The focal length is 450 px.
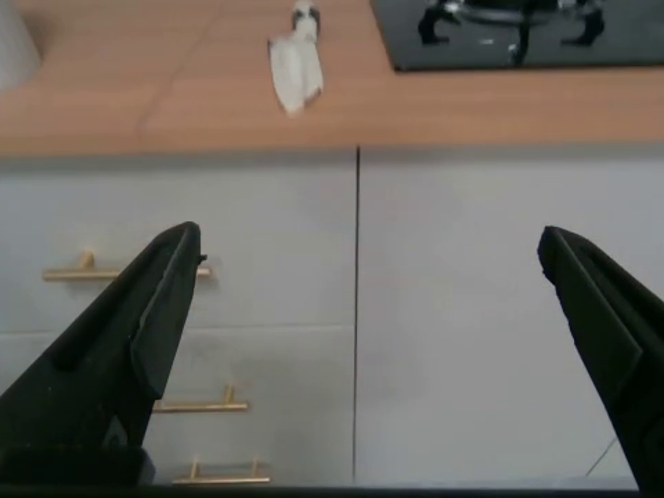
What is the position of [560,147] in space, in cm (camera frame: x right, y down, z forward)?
(17.6, -7.8, 34.3)

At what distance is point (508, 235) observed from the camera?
414mm

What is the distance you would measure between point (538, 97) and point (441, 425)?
22.24 inches

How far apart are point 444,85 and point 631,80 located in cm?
15.2

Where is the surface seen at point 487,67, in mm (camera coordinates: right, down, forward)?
(127, -149, 365)

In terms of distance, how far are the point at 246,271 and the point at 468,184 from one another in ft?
0.714

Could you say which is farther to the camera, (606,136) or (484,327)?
(484,327)

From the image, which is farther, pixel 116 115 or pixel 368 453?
pixel 368 453

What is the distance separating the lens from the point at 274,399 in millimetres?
631

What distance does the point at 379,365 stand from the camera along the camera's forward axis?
0.582 m

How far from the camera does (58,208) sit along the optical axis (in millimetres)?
369

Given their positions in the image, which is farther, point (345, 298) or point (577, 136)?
point (345, 298)

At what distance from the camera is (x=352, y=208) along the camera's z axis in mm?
382

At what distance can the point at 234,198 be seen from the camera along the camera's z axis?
0.369 meters

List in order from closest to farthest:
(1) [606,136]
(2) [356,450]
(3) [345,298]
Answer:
(1) [606,136] < (3) [345,298] < (2) [356,450]

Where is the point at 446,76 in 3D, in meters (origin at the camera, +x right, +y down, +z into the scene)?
(0.090, -0.137, 0.356)

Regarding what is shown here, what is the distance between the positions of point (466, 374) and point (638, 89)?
0.404 meters

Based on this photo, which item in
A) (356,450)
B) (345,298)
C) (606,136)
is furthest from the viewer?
(356,450)

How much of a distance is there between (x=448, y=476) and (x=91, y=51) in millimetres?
898

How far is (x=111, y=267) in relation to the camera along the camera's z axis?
0.423 metres

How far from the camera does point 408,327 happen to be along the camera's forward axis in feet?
1.715

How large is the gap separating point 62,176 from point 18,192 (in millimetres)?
43

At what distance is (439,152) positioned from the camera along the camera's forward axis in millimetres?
342
